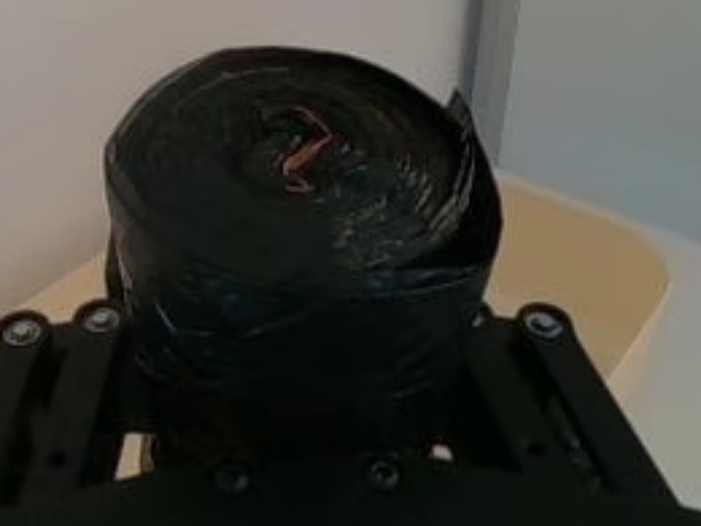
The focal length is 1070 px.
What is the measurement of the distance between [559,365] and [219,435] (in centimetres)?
5.0

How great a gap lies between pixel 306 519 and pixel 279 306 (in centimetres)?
2.4

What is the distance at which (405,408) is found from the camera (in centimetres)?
14.7

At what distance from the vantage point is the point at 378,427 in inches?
5.75

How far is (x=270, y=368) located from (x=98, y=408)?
1.15 inches

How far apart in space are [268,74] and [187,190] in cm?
2.3

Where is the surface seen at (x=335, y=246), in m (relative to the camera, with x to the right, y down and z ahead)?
(-0.002, -0.002, 0.132)

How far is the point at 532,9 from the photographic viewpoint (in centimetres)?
90.6

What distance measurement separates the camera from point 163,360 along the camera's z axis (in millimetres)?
144

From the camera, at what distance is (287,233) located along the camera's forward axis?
0.435 ft

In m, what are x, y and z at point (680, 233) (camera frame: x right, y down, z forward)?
(0.276, -0.027, 0.922)

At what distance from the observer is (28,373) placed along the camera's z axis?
0.151 m

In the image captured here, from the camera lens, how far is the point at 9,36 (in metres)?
0.498

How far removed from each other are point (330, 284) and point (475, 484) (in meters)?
0.029

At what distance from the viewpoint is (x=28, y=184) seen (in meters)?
0.553

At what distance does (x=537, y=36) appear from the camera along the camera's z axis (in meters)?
0.914

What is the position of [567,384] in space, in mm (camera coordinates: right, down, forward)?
(30, 17, 157)
